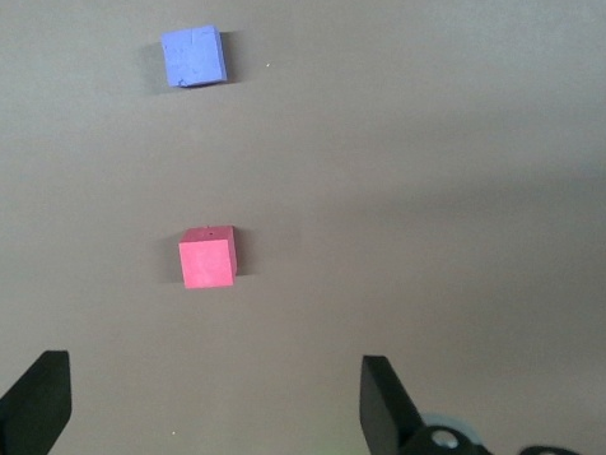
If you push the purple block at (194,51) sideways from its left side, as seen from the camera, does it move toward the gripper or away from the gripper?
toward the gripper
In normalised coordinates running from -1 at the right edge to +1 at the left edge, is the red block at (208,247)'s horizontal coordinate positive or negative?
positive
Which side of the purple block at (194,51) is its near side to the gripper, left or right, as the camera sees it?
right
